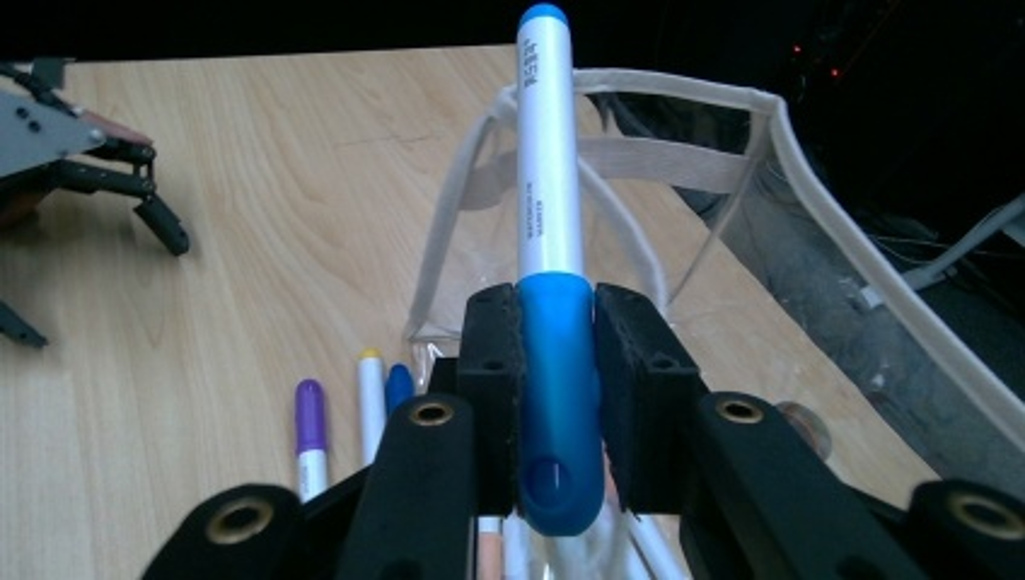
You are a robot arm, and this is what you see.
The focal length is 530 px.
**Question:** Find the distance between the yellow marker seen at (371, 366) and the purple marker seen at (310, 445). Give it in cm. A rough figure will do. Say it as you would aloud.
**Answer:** Six centimetres

